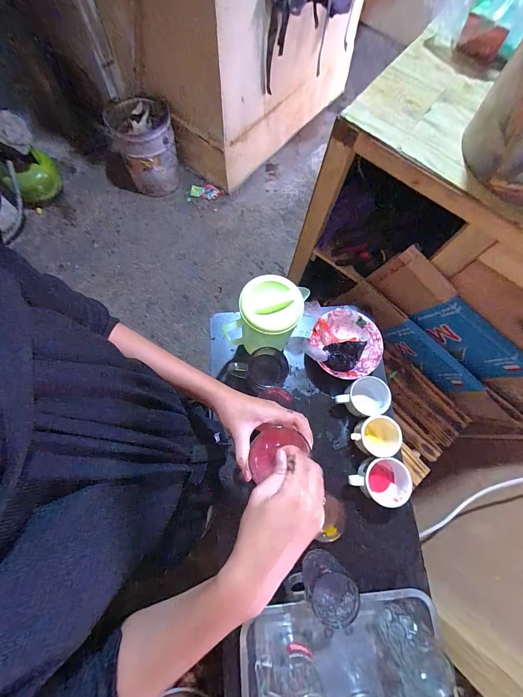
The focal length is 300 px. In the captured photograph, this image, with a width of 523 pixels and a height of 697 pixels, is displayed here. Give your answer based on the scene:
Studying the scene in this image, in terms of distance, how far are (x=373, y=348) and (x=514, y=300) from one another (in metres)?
0.258

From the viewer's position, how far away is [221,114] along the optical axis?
1241mm

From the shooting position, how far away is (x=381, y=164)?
1.673 ft

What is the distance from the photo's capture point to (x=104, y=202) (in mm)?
1552

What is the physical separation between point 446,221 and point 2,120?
173.7 centimetres

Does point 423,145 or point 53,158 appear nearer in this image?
point 423,145

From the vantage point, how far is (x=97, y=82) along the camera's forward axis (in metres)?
1.372

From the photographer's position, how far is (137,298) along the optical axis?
56.83 inches

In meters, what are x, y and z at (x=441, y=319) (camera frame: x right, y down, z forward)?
(0.399, -0.064, 0.663)

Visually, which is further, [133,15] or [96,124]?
[96,124]

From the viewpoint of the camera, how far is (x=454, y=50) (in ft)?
1.828

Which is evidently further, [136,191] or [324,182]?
[136,191]

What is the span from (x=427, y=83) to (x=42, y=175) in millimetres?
1609

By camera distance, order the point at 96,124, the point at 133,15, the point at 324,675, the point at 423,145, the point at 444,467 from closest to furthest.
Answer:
the point at 423,145, the point at 324,675, the point at 444,467, the point at 133,15, the point at 96,124

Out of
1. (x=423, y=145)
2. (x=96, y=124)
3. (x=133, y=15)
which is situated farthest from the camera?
(x=96, y=124)

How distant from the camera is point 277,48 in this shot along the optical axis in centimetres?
112.9

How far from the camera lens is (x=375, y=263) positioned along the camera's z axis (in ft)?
2.529

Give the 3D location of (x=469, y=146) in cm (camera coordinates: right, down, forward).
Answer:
(31.5, -30.7, 45.3)

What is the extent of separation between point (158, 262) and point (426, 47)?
1243mm

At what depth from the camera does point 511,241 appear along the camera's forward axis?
47.4cm

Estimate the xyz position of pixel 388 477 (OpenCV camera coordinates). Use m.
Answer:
(0.259, 0.263, 0.611)

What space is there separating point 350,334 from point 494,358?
0.311 metres

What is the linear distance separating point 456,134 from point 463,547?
0.873 meters
